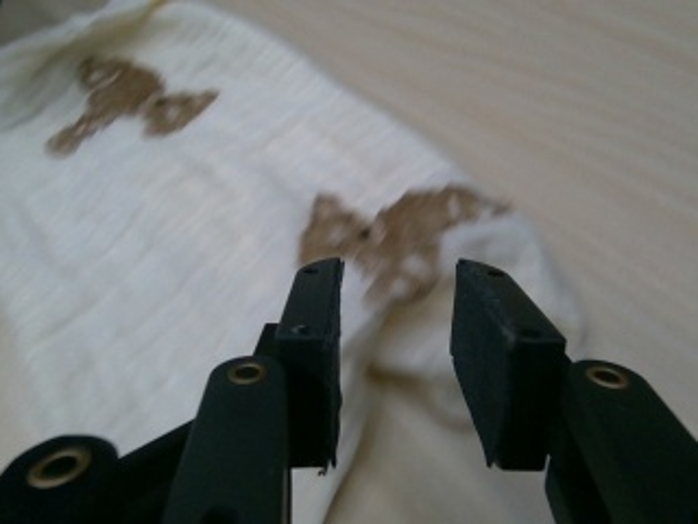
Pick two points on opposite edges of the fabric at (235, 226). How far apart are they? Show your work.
True size ≈ 18.5 cm
Opposite edges: (17, 380), (390, 118)
Size in pixels = sqrt((390 - 17)^2 + (380 - 118)^2) = 456 px
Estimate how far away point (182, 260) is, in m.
0.19
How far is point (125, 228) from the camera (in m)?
0.20
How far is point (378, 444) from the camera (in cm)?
15.0
